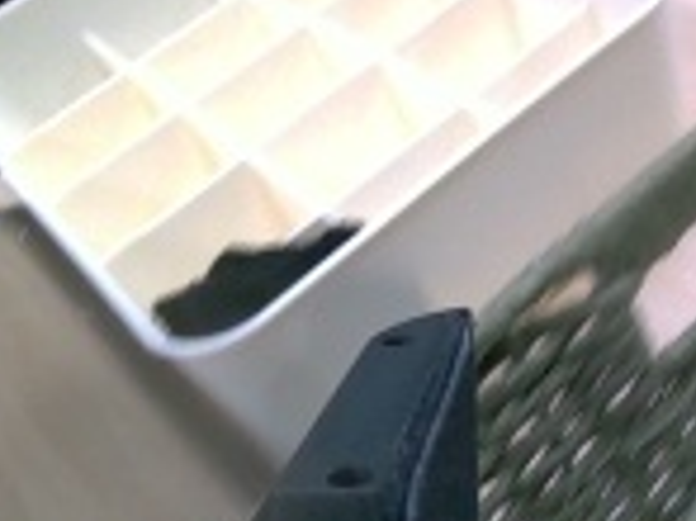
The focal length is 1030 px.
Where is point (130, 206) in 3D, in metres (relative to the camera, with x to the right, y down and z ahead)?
(-0.080, -0.021, 0.436)

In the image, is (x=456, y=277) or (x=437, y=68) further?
(x=437, y=68)

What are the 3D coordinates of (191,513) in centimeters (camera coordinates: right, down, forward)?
(-4.8, 8.3, 35.3)

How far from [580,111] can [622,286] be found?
0.13 m

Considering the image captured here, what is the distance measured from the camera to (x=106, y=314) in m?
0.45

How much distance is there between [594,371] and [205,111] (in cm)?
27.5

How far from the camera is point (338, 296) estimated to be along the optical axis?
29.4 cm

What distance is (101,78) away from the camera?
1.738 ft

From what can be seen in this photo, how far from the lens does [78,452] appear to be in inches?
15.75

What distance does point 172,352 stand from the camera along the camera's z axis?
0.29 metres

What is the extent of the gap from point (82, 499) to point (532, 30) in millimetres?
245

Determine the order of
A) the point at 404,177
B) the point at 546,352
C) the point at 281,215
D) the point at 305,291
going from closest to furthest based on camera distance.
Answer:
the point at 546,352 → the point at 305,291 → the point at 404,177 → the point at 281,215

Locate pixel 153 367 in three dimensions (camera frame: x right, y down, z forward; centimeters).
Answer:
(-6.9, 4.1, 41.4)

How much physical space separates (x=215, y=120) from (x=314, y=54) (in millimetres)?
51

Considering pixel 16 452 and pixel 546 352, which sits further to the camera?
pixel 16 452

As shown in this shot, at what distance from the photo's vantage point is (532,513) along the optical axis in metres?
0.22

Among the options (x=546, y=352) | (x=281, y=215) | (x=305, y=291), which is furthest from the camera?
(x=281, y=215)

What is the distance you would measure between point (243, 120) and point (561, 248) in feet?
0.90

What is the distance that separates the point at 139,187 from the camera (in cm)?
43.9

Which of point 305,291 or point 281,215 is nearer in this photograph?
point 305,291

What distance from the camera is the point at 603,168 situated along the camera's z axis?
333 millimetres

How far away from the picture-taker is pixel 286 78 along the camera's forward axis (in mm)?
456

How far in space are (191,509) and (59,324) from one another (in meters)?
0.14
